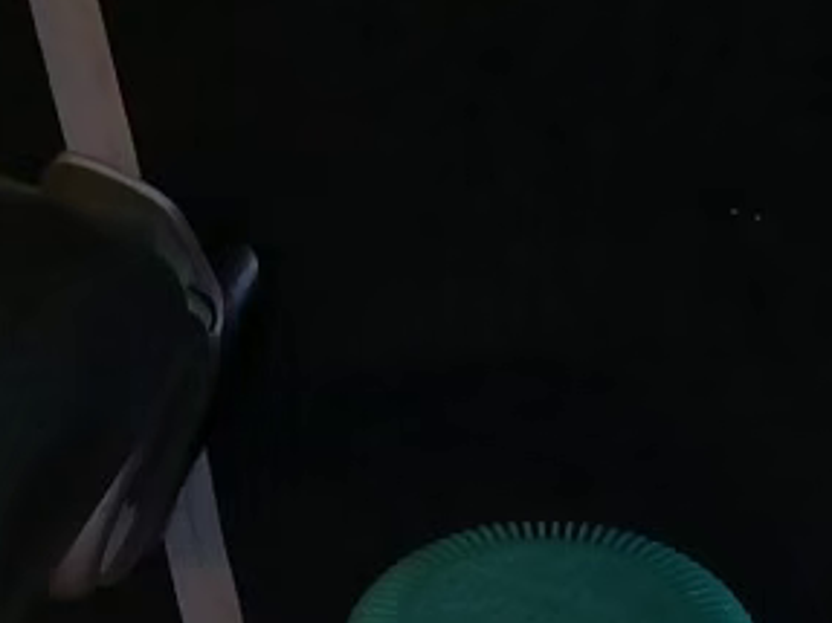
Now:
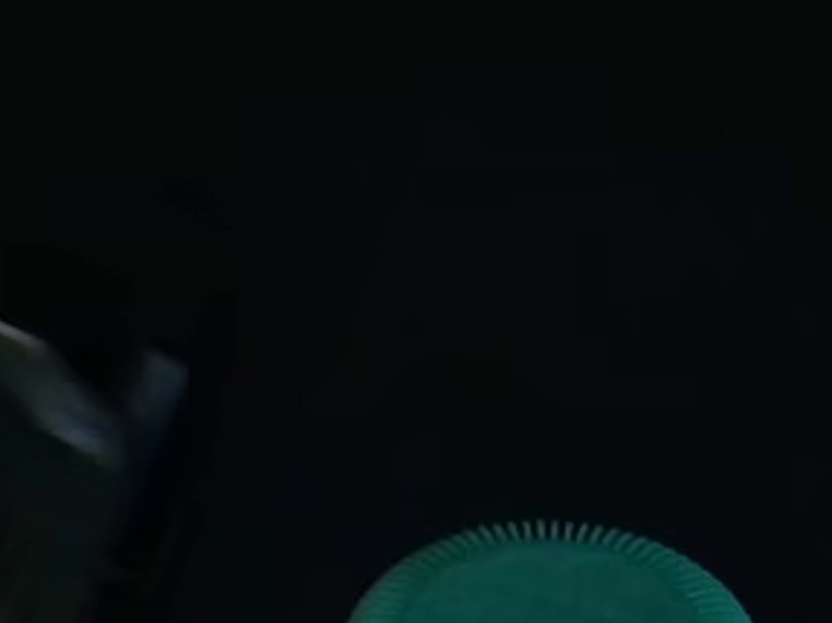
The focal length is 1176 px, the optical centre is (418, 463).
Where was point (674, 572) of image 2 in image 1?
on the gripper
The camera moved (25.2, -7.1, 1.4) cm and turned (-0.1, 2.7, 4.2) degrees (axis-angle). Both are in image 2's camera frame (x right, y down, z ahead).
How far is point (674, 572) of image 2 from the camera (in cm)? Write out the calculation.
In image 1: it moves with the camera, so can't triangulate
Depth: about 8.3 cm
